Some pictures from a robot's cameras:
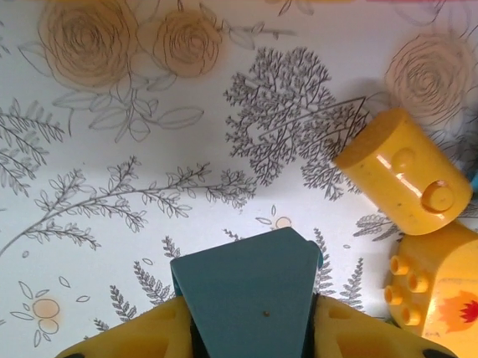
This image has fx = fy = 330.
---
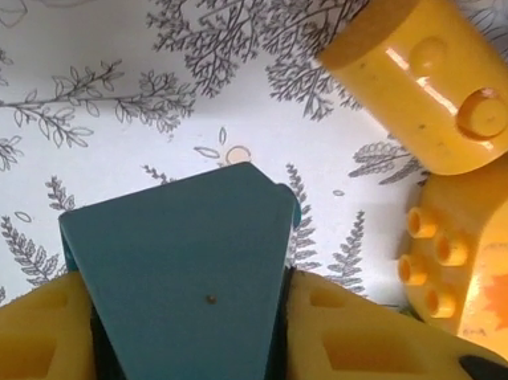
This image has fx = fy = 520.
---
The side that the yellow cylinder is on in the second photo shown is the right.
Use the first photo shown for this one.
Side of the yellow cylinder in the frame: right.
